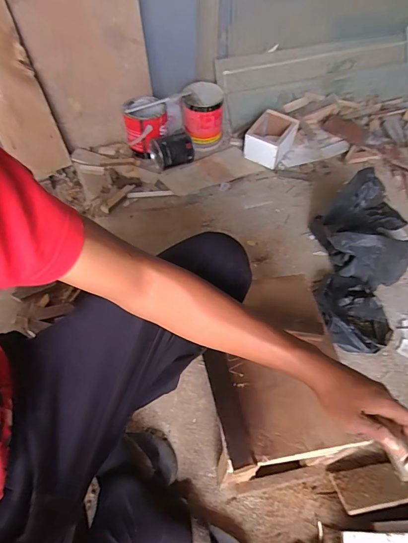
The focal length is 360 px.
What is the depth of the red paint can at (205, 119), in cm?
132.1
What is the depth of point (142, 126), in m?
1.181
